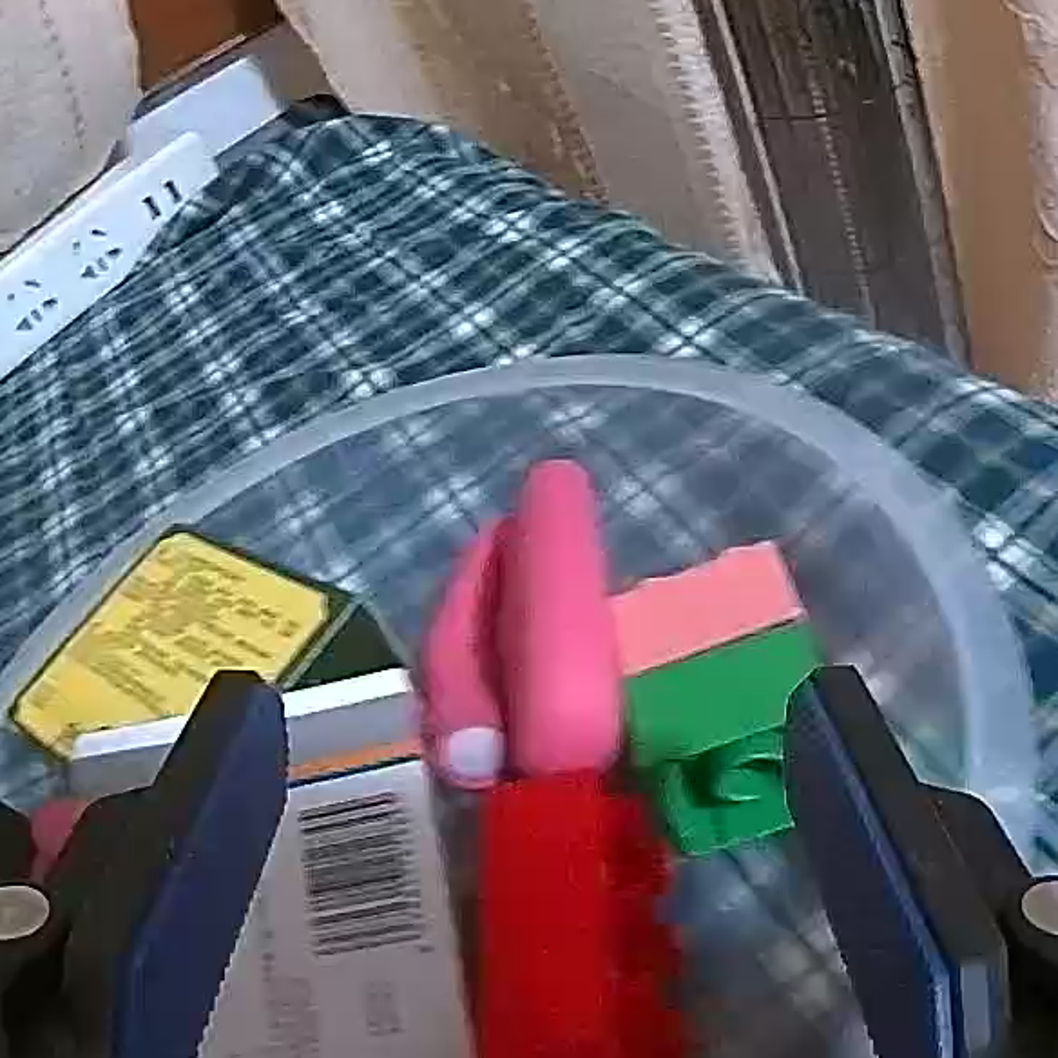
Input: To touch the yellow card at <198, 611> and then the pink foam curler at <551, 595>, should the gripper travel to the right or left?
Output: Right
Input: To reach the yellow card at <198, 611> starting at the pink foam curler, which would be the wrong way to move in the image, right or left?
Output: Right
